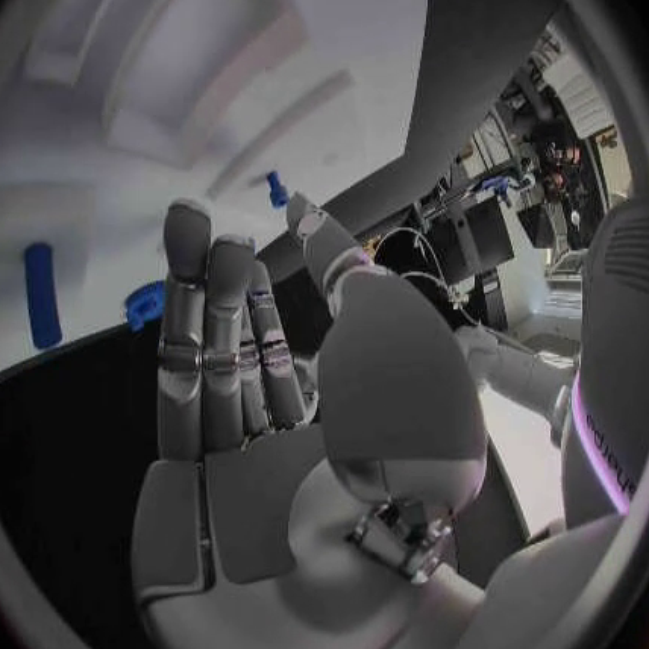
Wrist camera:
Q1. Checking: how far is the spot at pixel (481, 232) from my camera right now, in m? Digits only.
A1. 0.918

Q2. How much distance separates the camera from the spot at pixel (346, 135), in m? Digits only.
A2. 0.131

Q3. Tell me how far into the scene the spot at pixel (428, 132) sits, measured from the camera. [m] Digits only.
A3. 0.181

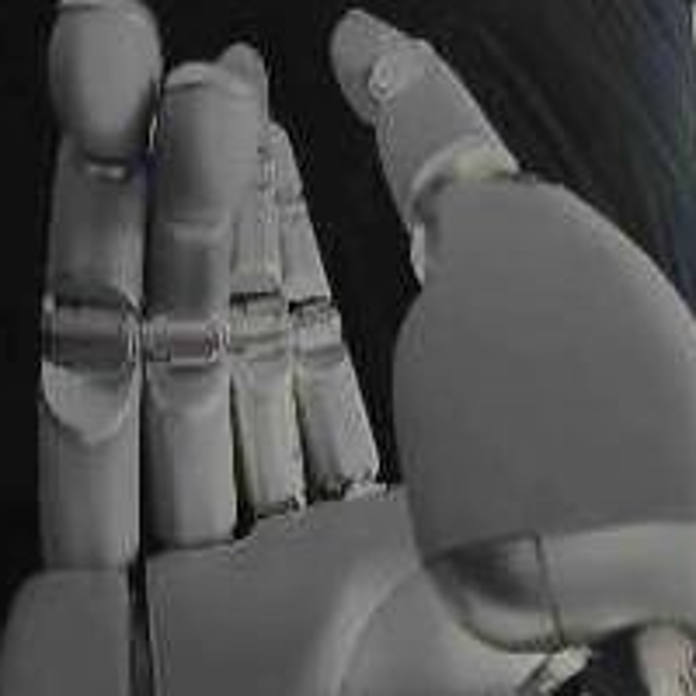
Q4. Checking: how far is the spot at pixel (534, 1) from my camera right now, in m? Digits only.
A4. 1.061

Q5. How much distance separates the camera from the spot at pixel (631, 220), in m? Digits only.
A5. 1.232

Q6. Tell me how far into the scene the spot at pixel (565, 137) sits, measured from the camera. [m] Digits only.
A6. 1.067

